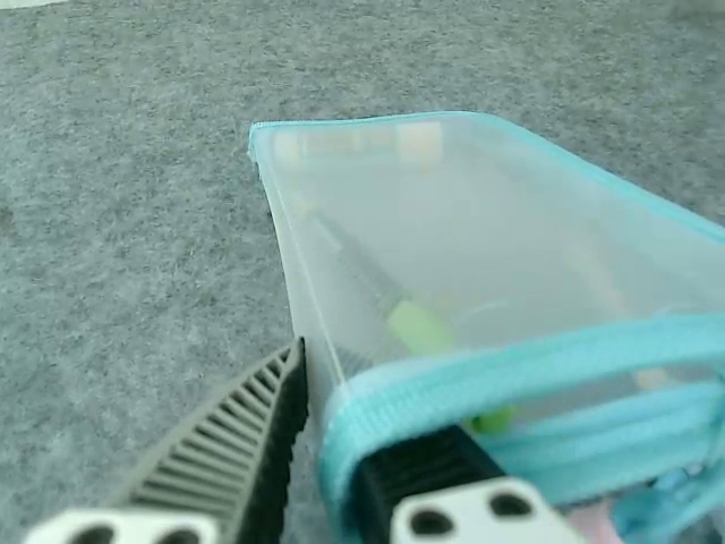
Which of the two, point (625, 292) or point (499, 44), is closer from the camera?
point (625, 292)

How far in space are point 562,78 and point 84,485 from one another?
1.086 ft

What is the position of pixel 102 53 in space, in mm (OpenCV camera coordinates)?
(-162, -140, 322)

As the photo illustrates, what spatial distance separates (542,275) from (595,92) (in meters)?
0.178

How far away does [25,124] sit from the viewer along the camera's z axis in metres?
0.282

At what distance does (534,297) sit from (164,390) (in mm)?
145

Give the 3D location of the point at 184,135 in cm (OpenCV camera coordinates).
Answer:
(-9.6, -7.6, 27.9)

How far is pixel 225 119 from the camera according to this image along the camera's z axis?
288 mm

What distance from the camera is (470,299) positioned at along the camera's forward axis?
189 millimetres

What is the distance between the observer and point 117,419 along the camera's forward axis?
0.627 ft

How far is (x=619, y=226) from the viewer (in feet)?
0.712

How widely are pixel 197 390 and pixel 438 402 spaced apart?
0.132 metres

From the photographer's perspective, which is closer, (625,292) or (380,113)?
(625,292)

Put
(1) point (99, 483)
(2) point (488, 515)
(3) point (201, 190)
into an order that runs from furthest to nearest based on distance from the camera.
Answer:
(3) point (201, 190)
(1) point (99, 483)
(2) point (488, 515)

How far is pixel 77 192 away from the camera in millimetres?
253

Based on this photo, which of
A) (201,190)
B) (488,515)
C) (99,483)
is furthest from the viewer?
(201,190)

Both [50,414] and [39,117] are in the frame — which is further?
[39,117]

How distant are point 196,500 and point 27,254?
0.205 m

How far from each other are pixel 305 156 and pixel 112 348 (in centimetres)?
12.1

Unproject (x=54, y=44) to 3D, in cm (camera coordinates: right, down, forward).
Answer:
(-19.5, -14.8, 32.6)

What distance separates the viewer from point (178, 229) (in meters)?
0.240

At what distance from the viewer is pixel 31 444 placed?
187 millimetres

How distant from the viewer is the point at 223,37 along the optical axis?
0.339 metres
